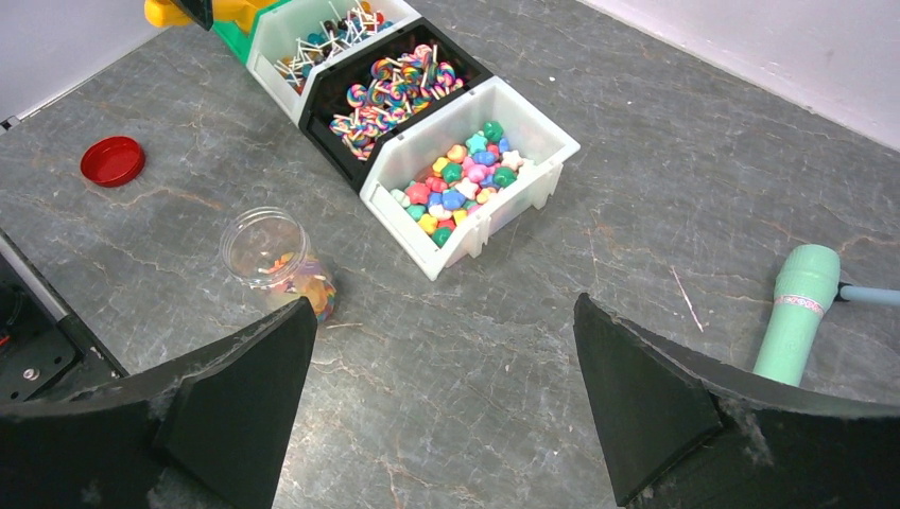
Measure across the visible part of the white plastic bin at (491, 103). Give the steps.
Actual span ~ 18.7 cm
Opposite edges: (389, 231), (543, 114)
Apparent span = sqrt((543 - 389)**2 + (231 - 114)**2) = 193 px
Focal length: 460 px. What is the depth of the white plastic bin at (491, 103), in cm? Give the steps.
Depth = focal length * actual span / apparent span = 460 * 18.7 / 193 = 44.6 cm
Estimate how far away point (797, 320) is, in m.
0.392
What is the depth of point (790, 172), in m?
0.504
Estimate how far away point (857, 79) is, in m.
0.517
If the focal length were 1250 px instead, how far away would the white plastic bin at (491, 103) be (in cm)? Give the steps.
Depth = focal length * actual span / apparent span = 1250 * 18.7 / 193 = 121.1 cm
